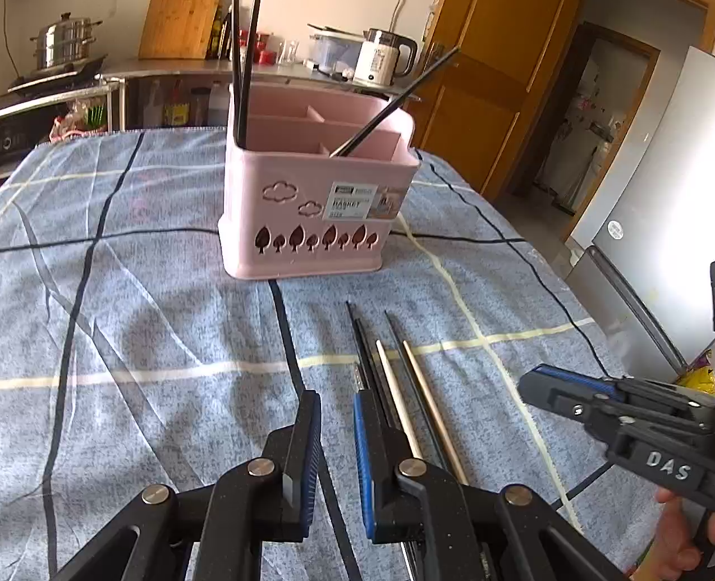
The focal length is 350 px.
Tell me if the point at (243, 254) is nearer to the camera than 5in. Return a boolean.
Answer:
False
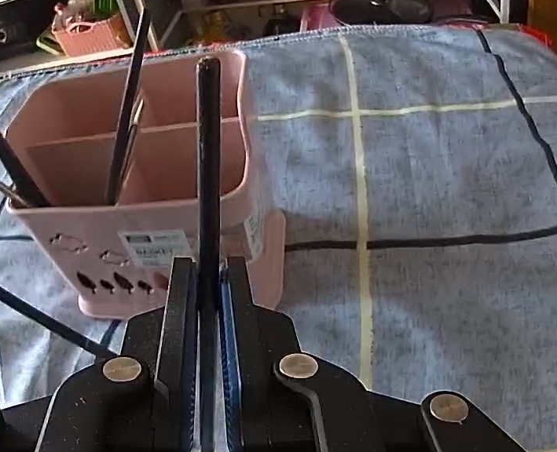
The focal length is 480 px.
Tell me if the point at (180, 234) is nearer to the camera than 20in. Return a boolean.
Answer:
True
